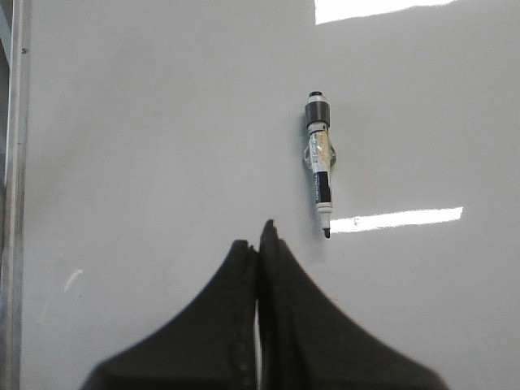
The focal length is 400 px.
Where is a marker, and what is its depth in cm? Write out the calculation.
Pixel: (318, 154)
Edge pixels: (319, 92), (319, 217)
Size in the image = 217 - 92 = 125 px
Actual size ~ 11.6 cm
Depth = focal length * actual size / size in the image = 400 * 11.6 / 125 = 37.1 cm
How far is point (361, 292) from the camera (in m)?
0.354
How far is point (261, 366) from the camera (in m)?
0.108
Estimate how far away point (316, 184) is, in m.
0.353
